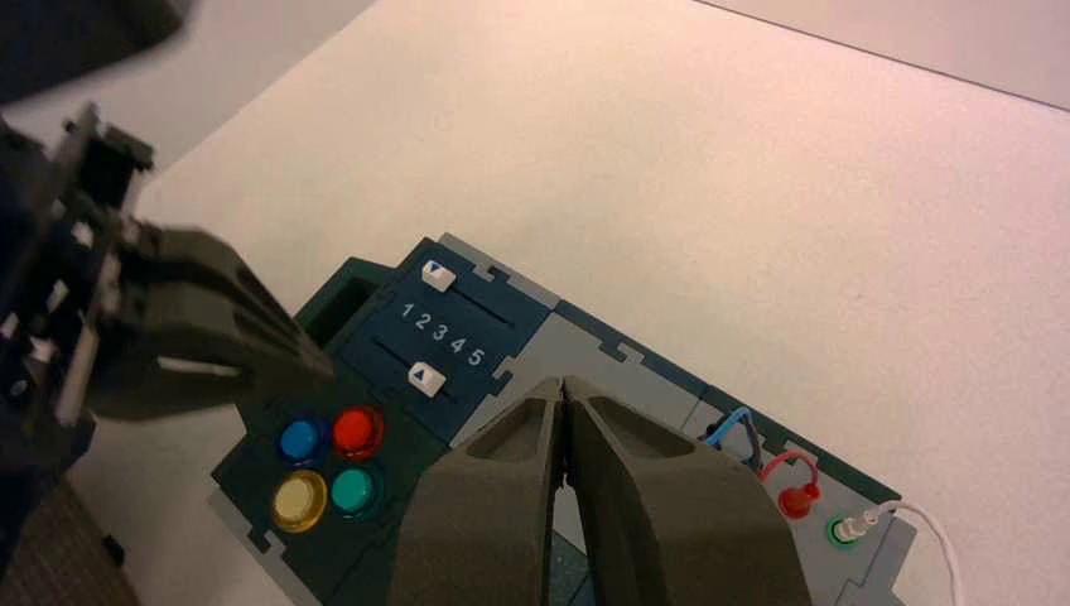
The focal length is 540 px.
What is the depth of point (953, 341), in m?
0.355
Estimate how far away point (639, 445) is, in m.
0.094
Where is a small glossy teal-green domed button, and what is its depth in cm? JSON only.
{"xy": [355, 485], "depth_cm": 28.8}
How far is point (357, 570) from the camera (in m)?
0.276
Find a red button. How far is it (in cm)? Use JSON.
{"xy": [358, 423], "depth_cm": 30.6}
